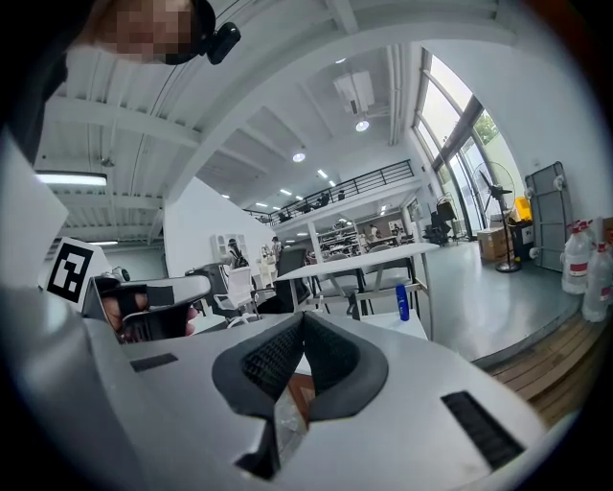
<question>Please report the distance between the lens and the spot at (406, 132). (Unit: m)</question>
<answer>Around 3.853m.</answer>
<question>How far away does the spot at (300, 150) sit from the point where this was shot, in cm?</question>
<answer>Around 613.8cm.</answer>
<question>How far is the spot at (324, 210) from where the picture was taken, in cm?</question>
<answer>Around 629.8cm.</answer>
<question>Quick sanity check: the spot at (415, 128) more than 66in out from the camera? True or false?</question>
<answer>True.</answer>
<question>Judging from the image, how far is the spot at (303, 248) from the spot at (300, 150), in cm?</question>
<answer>Around 643.2cm.</answer>
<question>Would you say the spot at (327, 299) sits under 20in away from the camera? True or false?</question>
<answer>False.</answer>
